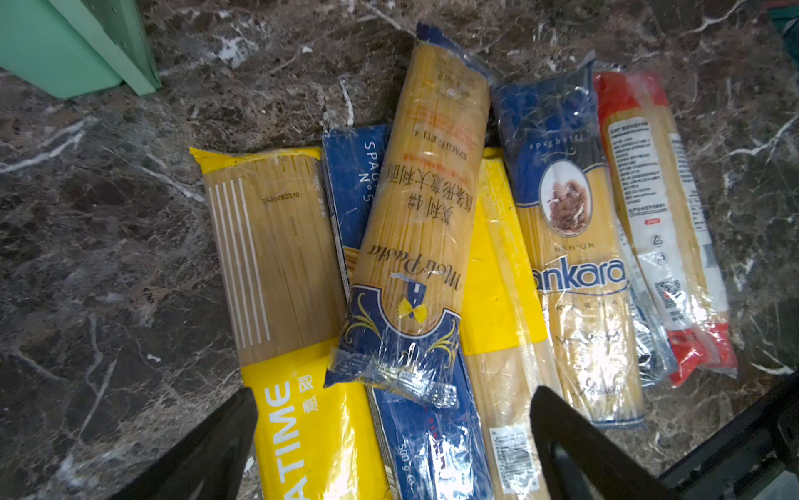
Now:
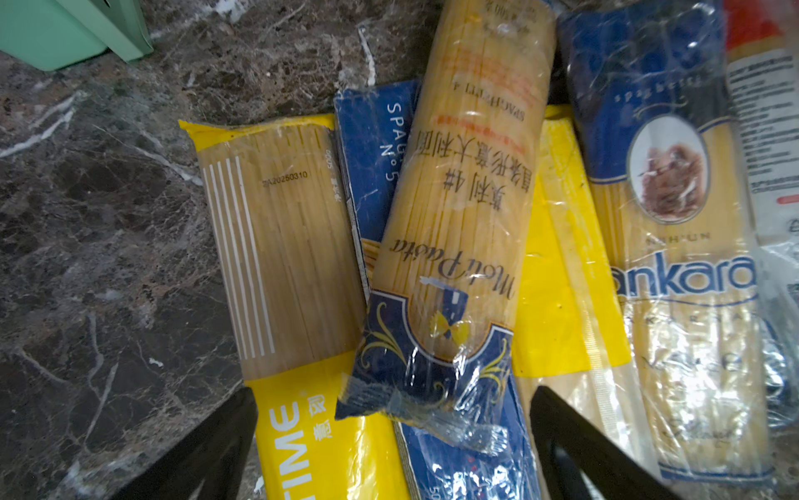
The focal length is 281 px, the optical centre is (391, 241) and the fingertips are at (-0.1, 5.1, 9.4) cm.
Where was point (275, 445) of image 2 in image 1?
[269, 419]
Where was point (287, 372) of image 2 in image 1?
[280, 356]
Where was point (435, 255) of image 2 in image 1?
[402, 256]
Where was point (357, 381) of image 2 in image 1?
[343, 352]
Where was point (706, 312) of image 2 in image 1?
[595, 299]
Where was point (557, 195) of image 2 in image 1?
[492, 215]
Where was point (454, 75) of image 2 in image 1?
[415, 125]
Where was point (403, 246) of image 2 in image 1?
[378, 250]
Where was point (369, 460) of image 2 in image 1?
[349, 428]
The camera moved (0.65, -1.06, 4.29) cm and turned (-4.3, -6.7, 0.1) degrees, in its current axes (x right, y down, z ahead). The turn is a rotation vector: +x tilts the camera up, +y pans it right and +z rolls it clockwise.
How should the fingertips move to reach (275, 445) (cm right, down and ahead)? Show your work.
In image 1: (269, 419)
Lens distortion: small
Corrected for the turn = (269, 419) rotated by (4.3, 6.7, -0.1) degrees = (311, 384)
Disparity in y = 384 - 445 = -61 px
Pixels from centre = 384 - 241 = 143 px
Depth = (focal length * move down - pixels from centre * move ahead) / disparity = (281 * (-1.06) - 143 * 4.29) / (-61) = (-297.86 - 613.47) / (-61) = -911.33 / (-61) = 14.9 cm
Right of the camera ≈ -6.1 cm
Down from the camera ≈ 10.1 cm
From the fingertips = (right, down, depth) - fingertips = (-6.1, 10.1, 14.9) - (-0.1, 5.1, 9.4) = (-6.0, 5.0, 5.5) cm
Would the fingertips close on that exact spot? no
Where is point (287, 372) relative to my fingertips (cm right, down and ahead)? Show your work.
In image 1: (280, 356)
Lens distortion: small
Corrected for the turn = (280, 356) rotated by (4.3, 6.7, -0.1) degrees = (319, 328)
Disparity in y = 328 - 372 = -44 px
Pixels from centre = 328 - 241 = 87 px
Depth = (focal length * move down - pixels from centre * move ahead) / disparity = (281 * (-1.06) - 87 * 4.29) / (-44) = (-297.86 - 373.23) / (-44) = -671.09 / (-44) = 15.3 cm
Right of the camera ≈ -5.6 cm
Down from the camera ≈ 6.6 cm
From the fingertips = (right, down, depth) - fingertips = (-5.6, 6.6, 15.3) - (-0.1, 5.1, 9.4) = (-5.5, 1.5, 5.9) cm
Would the fingertips close on that exact spot? no
